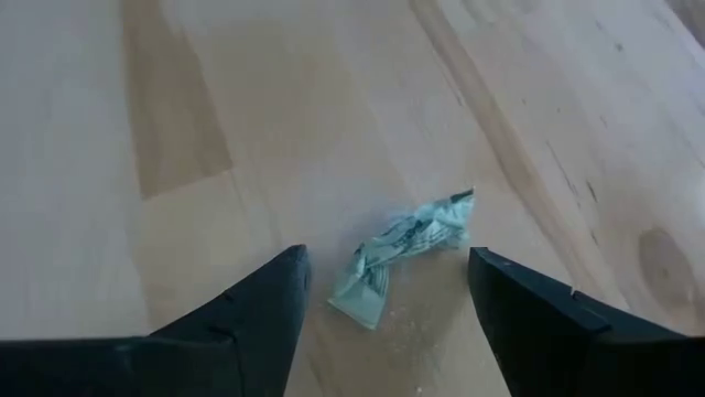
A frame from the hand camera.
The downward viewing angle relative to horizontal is 74 degrees.
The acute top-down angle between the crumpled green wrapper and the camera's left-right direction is 41 degrees.
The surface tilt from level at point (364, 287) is 14 degrees.
